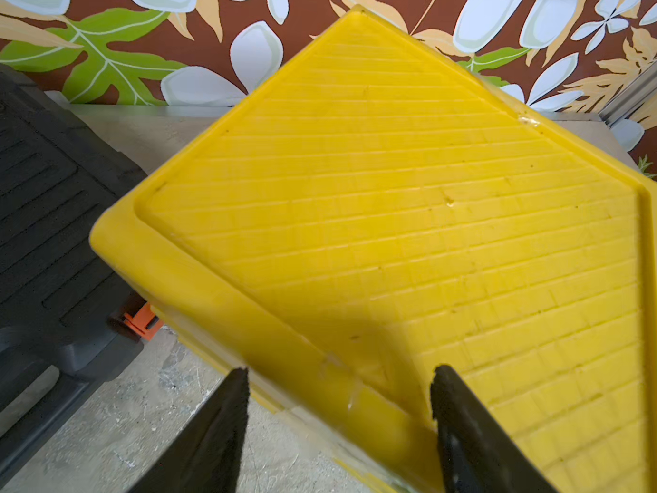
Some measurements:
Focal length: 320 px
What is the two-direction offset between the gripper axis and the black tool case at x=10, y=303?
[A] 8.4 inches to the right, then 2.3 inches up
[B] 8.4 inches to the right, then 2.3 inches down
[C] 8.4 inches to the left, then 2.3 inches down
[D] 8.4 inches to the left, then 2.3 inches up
[C]
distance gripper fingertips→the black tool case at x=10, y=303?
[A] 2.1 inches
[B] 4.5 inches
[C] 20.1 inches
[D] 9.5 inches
[D]
